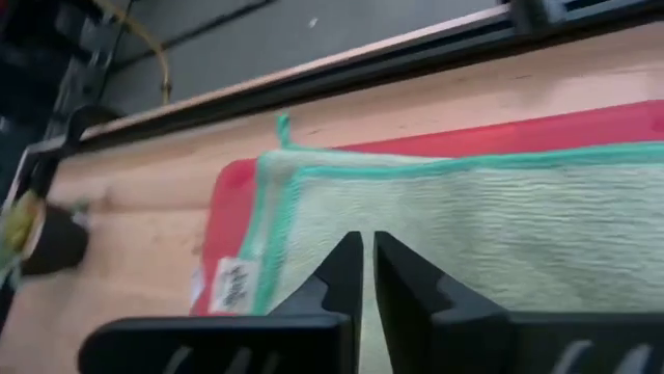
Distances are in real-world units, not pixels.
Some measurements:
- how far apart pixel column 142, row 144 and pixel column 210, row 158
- 14.7 centimeters.
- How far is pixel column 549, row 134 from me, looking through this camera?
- 20.0 centimeters.
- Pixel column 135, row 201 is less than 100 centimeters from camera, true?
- Yes.
